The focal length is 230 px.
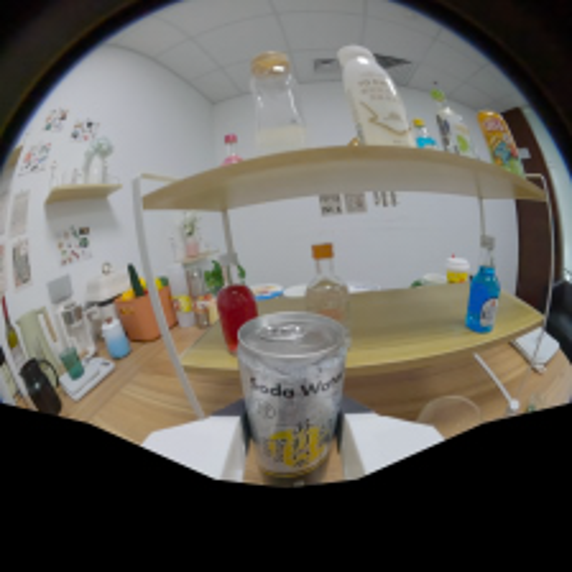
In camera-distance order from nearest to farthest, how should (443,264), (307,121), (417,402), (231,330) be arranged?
(231,330)
(417,402)
(307,121)
(443,264)

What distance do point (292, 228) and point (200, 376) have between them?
67.25 inches

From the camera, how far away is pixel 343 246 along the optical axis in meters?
1.931

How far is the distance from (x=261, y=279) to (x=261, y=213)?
0.635m

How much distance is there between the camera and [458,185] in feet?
0.623

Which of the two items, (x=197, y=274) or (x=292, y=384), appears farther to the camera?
(x=197, y=274)

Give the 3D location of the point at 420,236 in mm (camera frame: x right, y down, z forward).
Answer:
(1244, -479, 1769)

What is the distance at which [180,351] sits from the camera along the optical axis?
54.3cm

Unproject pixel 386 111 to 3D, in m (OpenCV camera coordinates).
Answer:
(0.081, -0.142, 0.120)

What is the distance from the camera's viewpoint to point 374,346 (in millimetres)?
195

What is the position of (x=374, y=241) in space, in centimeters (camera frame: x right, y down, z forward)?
(78.8, -41.5, 186.6)

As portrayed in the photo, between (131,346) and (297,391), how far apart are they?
28.73 inches

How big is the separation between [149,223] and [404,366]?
1.328m

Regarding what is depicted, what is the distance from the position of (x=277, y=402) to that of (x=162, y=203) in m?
0.185

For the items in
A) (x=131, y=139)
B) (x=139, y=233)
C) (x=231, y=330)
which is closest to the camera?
(x=139, y=233)

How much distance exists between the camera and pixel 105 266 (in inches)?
25.49

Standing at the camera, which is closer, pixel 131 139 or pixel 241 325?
pixel 241 325

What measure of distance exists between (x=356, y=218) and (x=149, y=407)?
1941mm

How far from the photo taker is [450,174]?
5.75 inches

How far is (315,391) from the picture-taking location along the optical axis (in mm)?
82

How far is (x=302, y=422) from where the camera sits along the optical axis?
84 mm

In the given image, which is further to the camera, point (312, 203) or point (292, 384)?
point (312, 203)

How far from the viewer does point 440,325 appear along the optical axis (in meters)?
0.200
